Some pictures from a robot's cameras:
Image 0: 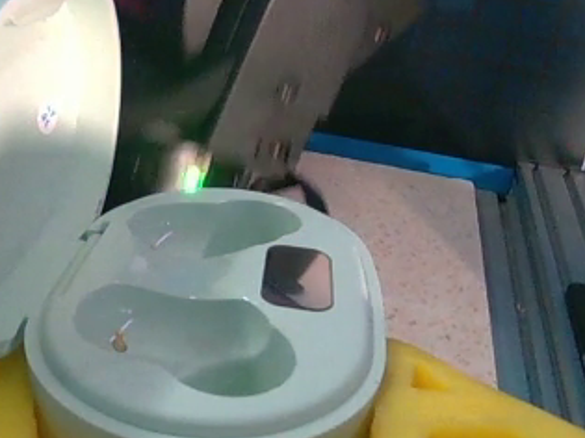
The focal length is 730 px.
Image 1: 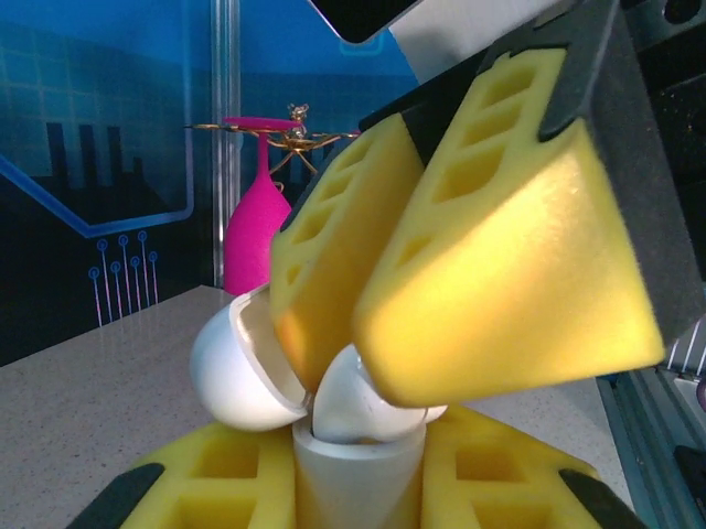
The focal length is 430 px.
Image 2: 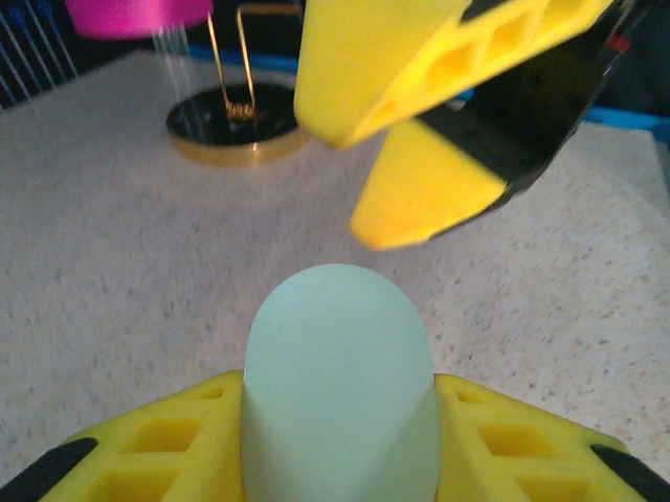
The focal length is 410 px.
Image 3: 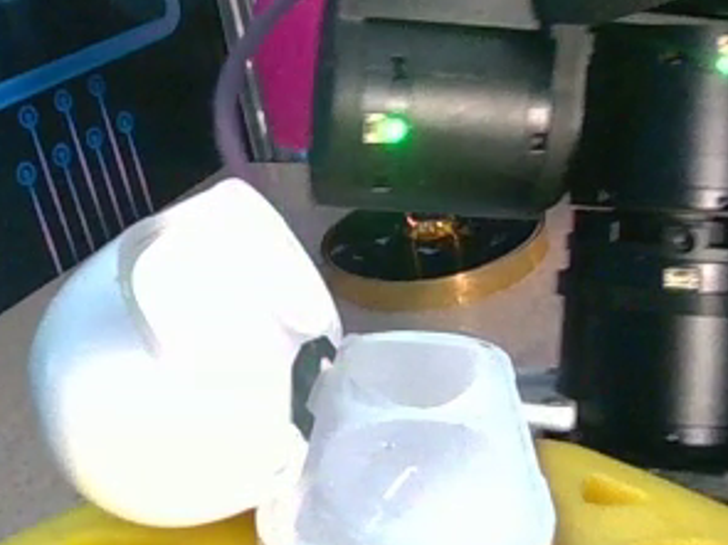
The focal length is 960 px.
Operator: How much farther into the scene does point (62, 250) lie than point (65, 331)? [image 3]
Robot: About 705 millimeters
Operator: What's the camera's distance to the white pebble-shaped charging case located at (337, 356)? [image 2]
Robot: About 83 millimeters
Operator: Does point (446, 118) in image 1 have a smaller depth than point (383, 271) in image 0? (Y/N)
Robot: Y
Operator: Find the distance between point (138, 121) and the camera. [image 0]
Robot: About 185 millimeters
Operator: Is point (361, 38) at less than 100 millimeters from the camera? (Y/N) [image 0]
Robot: N
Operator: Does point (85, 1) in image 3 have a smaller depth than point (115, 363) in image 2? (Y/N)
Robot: N
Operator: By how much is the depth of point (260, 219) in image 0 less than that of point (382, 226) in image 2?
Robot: 58 millimeters
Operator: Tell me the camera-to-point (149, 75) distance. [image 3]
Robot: About 832 millimeters
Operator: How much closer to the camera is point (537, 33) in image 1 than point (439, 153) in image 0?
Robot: 692 millimeters
